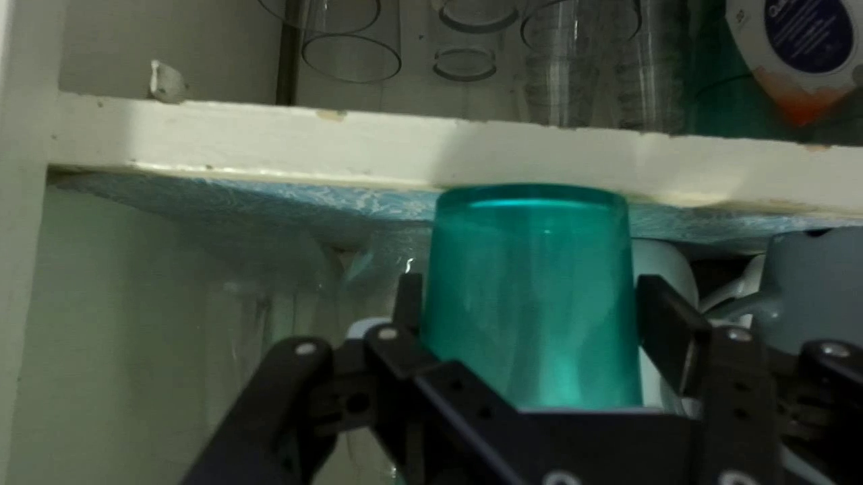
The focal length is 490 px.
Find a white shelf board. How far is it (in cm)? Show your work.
Location: (304, 145)
Edges: (453, 185), (458, 119)
Apparent size = sqrt((458 - 453)^2 + (185 - 119)^2) = 66 px
True size: about 2.1 cm
Distance = focal length * true size / apparent size = 490 * 2.1 / 66 = 15.6 cm
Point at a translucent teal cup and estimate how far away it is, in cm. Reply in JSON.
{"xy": [528, 308], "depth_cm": 14.1}
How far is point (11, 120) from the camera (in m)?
0.132
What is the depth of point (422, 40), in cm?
44.3
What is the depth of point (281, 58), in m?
0.470
